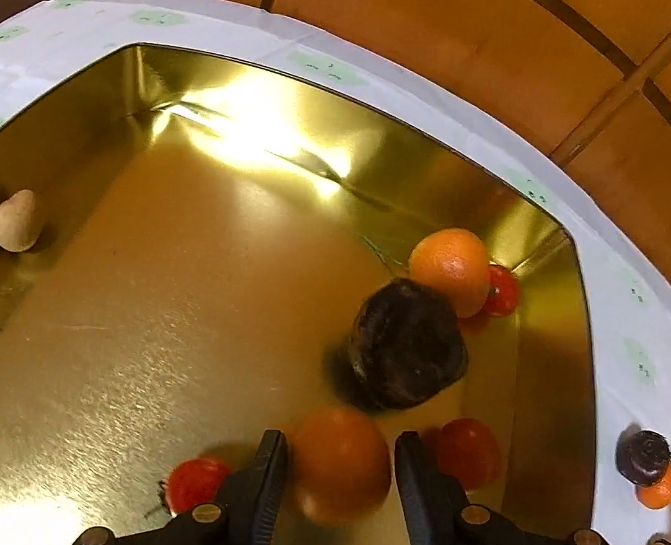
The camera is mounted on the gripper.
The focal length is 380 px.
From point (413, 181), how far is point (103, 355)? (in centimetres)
Approx. 17.2 centimetres
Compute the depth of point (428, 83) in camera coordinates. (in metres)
Approx. 0.359 metres
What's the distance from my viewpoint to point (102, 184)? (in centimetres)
Approx. 16.8 centimetres
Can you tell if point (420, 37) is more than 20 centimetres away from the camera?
Yes
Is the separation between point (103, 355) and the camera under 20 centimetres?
Yes
